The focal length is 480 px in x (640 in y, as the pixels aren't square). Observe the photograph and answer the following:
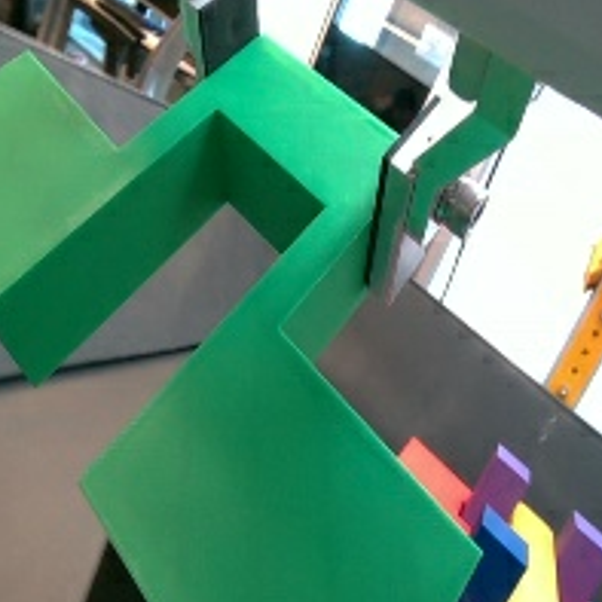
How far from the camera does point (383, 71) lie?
92.36 inches

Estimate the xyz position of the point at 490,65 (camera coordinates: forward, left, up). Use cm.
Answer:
(8.6, -3.4, 3.2)

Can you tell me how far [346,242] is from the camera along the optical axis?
0.352 feet

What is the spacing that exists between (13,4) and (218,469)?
4251 mm

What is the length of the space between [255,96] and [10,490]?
0.247 meters

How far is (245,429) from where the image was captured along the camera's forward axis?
0.297ft

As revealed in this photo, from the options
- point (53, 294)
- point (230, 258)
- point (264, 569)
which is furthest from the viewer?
point (230, 258)

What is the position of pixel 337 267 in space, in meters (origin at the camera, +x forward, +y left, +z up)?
(0.108, -0.008, 0.006)

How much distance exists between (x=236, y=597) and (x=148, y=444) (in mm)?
27

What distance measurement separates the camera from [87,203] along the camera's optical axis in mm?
110

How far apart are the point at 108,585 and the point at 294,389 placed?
0.181 meters

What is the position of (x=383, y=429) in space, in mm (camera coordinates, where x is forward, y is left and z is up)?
(597, -102, -119)

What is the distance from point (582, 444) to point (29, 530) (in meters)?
0.529

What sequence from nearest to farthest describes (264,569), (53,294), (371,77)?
1. (264,569)
2. (53,294)
3. (371,77)

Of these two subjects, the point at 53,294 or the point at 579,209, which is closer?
the point at 53,294

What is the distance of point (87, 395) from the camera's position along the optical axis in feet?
1.203

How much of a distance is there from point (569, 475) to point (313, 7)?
2976 millimetres

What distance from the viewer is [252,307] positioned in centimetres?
9.9

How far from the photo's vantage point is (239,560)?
0.080 m

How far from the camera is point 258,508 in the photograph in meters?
0.086

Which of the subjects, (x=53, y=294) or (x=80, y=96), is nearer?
(x=53, y=294)

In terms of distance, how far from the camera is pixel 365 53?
238.4 centimetres
